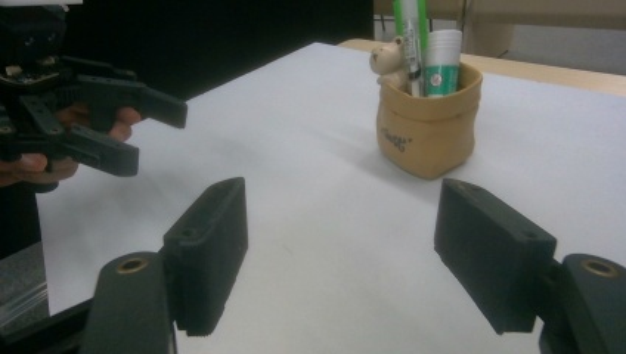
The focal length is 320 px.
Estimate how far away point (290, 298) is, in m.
0.212
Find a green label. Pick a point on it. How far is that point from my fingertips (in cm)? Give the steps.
Where the fingertips would meet: pixel (337, 201), depth ≈ 11.2 cm
Green label: pixel (442, 74), depth ≈ 24.6 cm
Forward = object depth - fingertip depth = 24.6 - 11.2 = 13.4 cm
Right of the fingertips ≈ 9.2 cm
Down from the fingertips ≈ -8.8 cm
Straight-line distance = √(forward² + right² + down²) = √(13.4² + 9.2² + (-8.8)²) = 18.5 cm
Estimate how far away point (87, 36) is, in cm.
71.8
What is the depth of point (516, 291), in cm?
7.0
